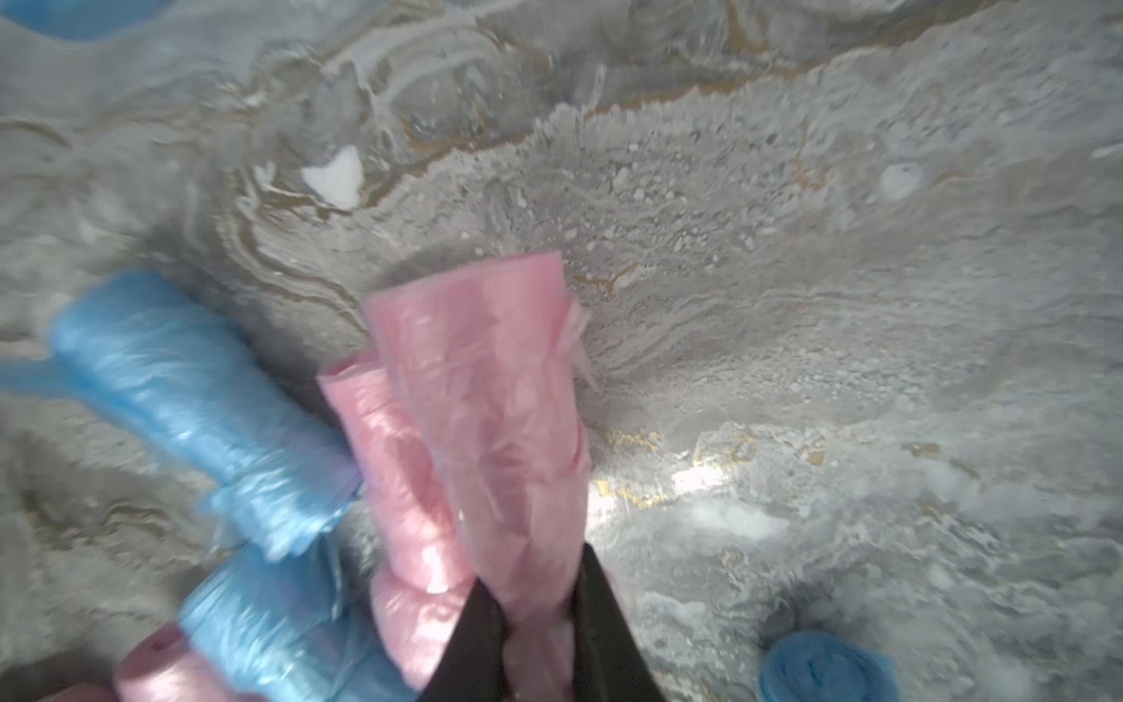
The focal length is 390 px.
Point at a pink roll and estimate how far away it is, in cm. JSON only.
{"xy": [407, 501], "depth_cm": 11.4}
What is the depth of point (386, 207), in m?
0.13
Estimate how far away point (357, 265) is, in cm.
13.8
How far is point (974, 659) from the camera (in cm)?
14.5
